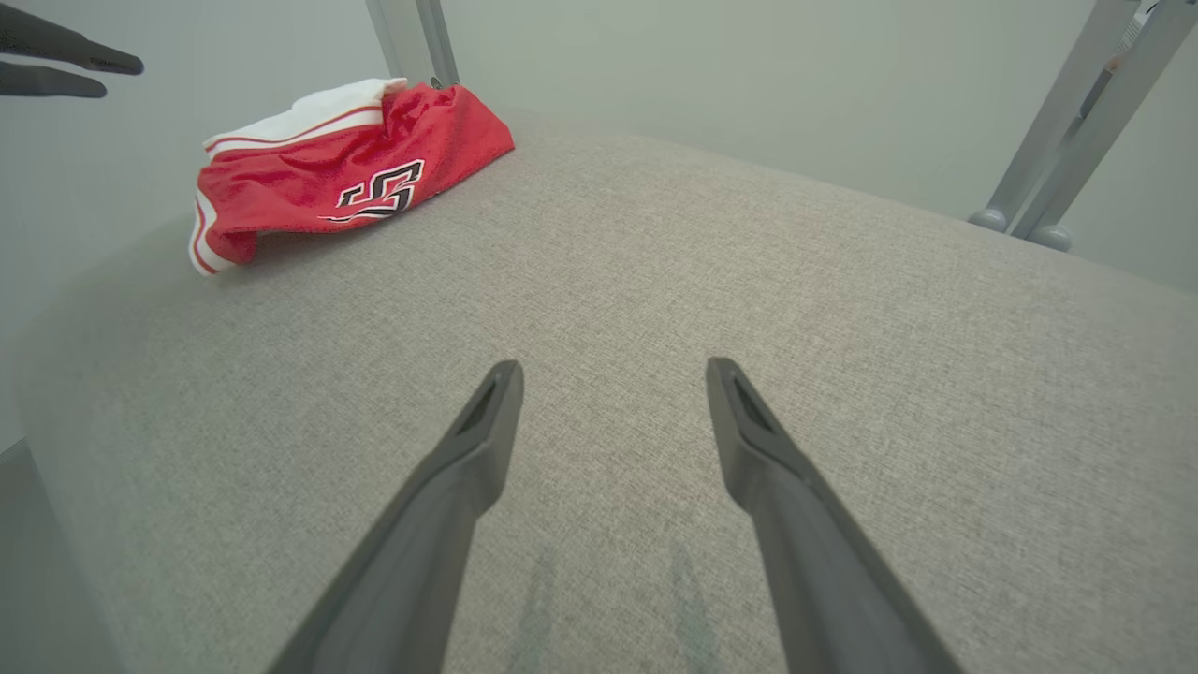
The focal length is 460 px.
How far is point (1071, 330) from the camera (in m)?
0.230
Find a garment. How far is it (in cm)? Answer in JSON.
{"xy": [376, 143], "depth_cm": 37.9}
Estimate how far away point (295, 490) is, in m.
0.205
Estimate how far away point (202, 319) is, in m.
0.289
